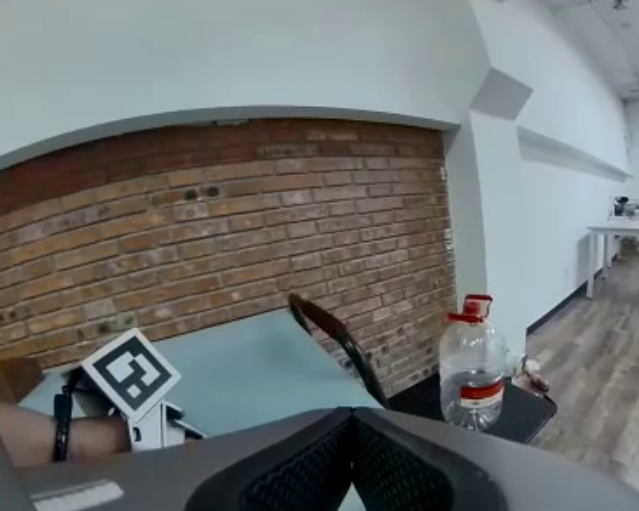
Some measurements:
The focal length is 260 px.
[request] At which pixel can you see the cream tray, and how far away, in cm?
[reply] not in frame
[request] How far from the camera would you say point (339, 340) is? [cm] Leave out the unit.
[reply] 46.3
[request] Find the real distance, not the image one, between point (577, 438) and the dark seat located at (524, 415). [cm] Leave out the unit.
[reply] 34.9
